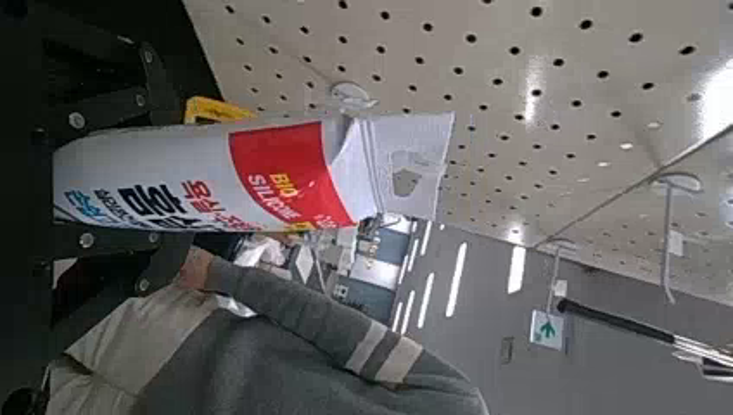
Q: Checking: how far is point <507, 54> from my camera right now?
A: 24.4 cm
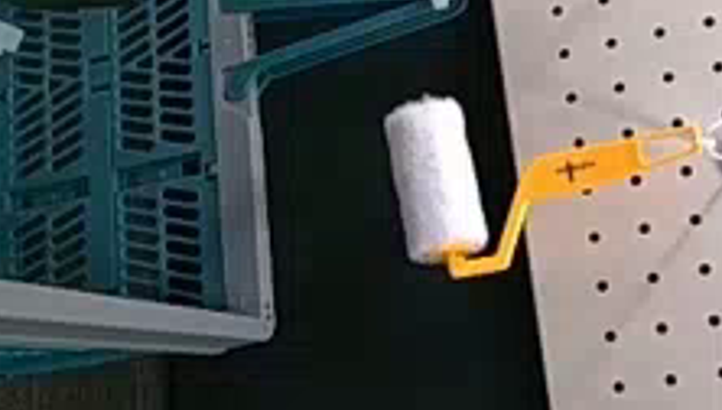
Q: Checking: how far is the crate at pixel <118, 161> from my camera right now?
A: 37.9 cm
